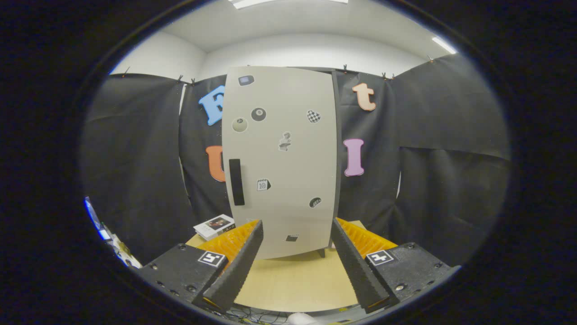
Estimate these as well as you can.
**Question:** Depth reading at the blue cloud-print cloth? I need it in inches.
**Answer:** Blue cloud-print cloth not found.

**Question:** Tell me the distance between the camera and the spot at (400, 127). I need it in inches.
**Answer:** 31.0 in.

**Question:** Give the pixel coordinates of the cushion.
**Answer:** Not in frame.

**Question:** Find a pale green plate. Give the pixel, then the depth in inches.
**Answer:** Pale green plate not visible.

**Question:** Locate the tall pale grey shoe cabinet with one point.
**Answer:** (282, 153)

